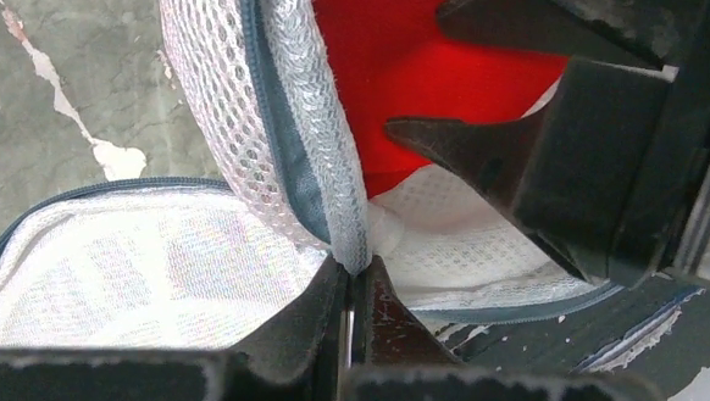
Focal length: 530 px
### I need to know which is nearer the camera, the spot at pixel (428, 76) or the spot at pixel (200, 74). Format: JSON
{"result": "spot at pixel (200, 74)"}

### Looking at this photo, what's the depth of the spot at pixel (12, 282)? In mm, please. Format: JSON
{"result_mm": 191}

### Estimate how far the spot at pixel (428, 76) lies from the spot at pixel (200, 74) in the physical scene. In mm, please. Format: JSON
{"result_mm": 97}

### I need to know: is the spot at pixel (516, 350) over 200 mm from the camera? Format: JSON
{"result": true}

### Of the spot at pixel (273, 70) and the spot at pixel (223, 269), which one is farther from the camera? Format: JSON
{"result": "spot at pixel (223, 269)"}

